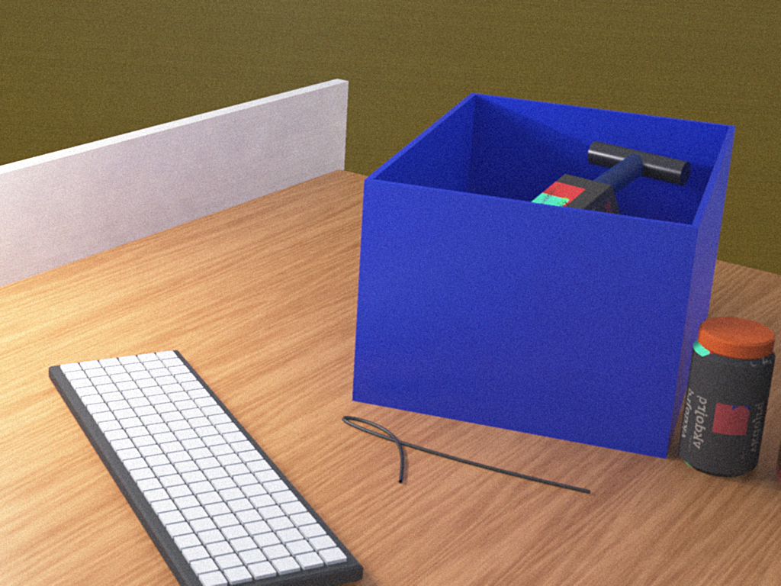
The jar at (x=727, y=396) and the keyboard at (x=199, y=477) are 0.46 meters apart.
The distance between the lens and the jar at (x=727, y=396) is 1.25 meters.
The keyboard at (x=199, y=477) lies at roughly 1.19 meters from the camera.
Measured from the camera, the surface at (x=66, y=316) sits behind the surface at (x=695, y=235) by 0.31 meters.
Comparing the surface at (x=53, y=39) and the surface at (x=676, y=394), the smaller distance from the camera belongs to the surface at (x=676, y=394).
